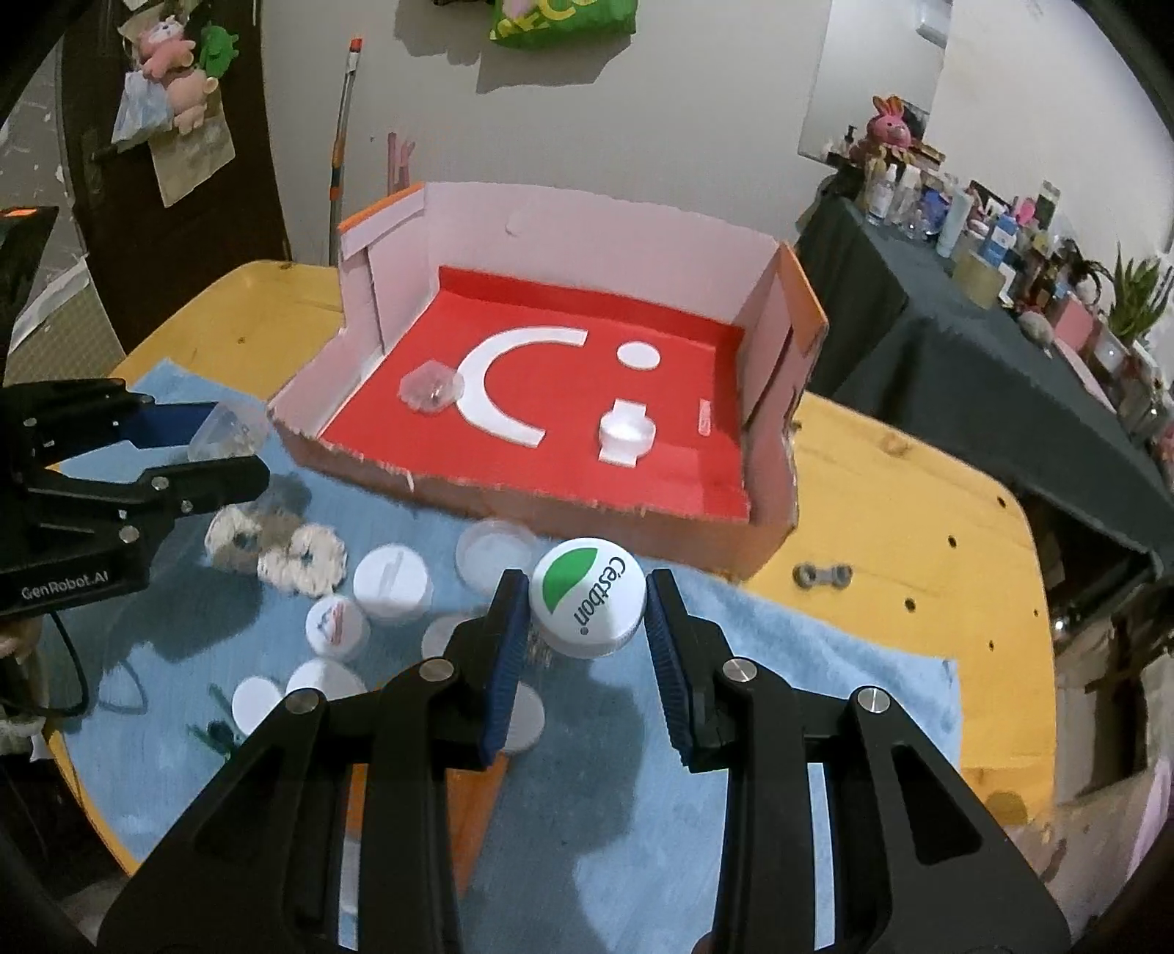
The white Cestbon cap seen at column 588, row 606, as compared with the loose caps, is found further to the right in the image.
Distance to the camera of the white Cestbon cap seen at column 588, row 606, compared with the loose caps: closer.
